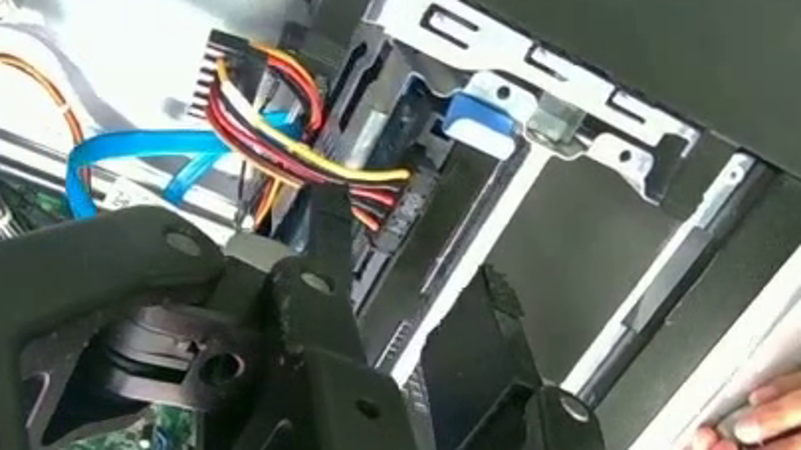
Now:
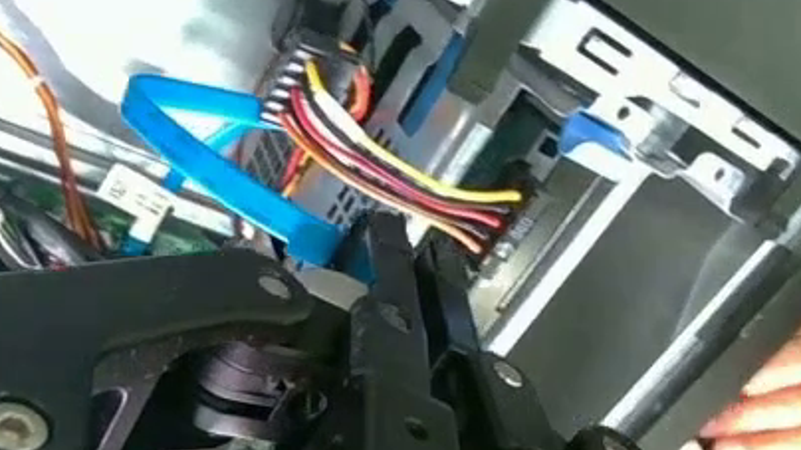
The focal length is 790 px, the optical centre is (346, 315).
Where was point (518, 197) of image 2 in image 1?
[406, 175]
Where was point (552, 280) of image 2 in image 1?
[469, 264]
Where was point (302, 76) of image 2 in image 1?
[215, 73]
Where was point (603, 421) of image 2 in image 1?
hidden
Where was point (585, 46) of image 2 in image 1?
[429, 22]
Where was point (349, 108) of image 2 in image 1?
[304, 115]
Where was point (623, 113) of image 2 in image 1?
[503, 93]
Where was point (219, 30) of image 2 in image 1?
hidden
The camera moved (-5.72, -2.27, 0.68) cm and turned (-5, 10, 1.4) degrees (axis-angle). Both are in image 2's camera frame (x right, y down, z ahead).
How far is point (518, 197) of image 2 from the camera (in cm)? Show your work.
Match in image 1: (406, 175)
Lens distortion: small
Without the rotation = (406, 175) rotated by (5, -10, -1.4) degrees = (263, 102)
Parallax in x = 263 - 518 = -255 px
Pixels from centre = 263 - 346 = -83 px
Depth = (focal length · move right - pixels from centre · move ahead) / parallax = (790 · (-5.72) - (-83) · 0.68) / (-255) = (-4518.8 - (-56.44)) / (-255) = -4462.36 / (-255) = 17.5 cm
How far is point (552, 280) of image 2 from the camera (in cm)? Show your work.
Match in image 1: (469, 264)
Lens distortion: small
Without the rotation = (469, 264) rotated by (5, -10, -1.4) degrees = (328, 194)
Parallax in x = 328 - 552 = -224 px
Pixels from centre = 328 - 346 = -18 px
Depth = (focal length · move right - pixels from centre · move ahead) / parallax = (790 · (-5.72) - (-18) · 0.68) / (-224) = (-4518.8 - (-12.24)) / (-224) = -4506.56 / (-224) = 20.1 cm
